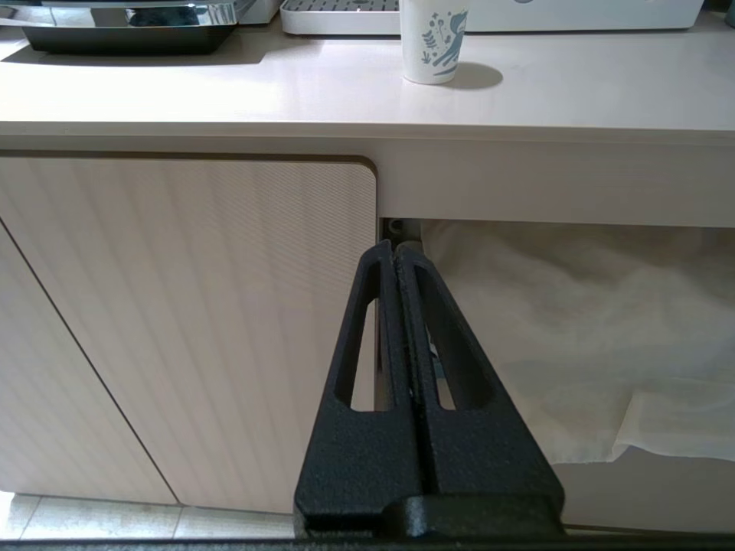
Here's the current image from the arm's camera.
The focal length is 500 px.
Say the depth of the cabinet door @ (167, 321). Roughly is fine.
~61 centimetres
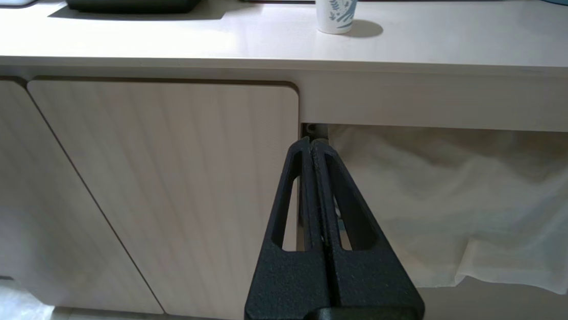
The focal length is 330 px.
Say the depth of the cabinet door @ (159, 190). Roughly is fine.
~62 centimetres
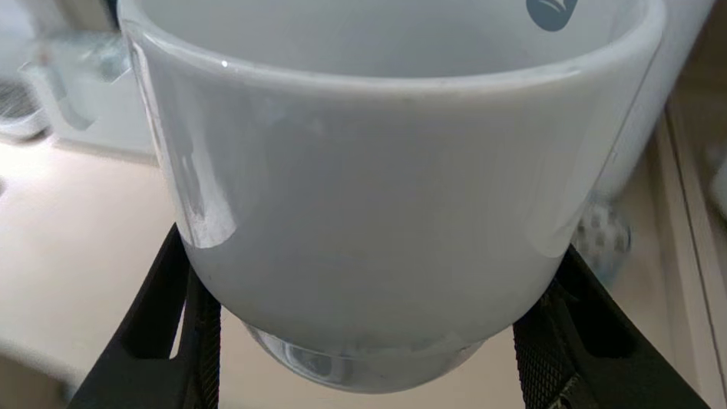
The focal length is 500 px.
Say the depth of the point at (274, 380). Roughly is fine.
~38 centimetres
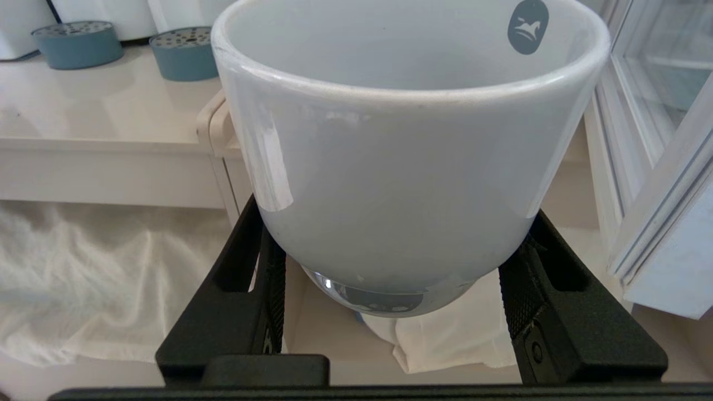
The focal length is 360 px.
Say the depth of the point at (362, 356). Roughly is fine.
~71 centimetres
